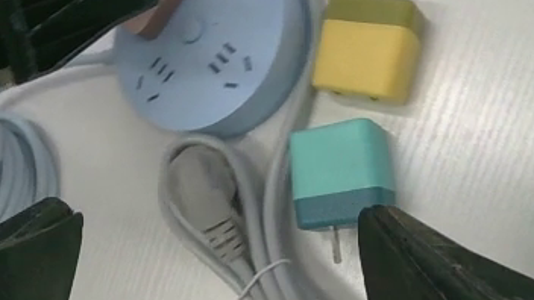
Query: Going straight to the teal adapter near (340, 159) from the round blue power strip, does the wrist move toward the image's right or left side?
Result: right
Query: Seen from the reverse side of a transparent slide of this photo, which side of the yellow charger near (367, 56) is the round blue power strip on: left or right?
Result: right
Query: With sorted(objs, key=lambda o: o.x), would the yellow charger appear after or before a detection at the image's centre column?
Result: after
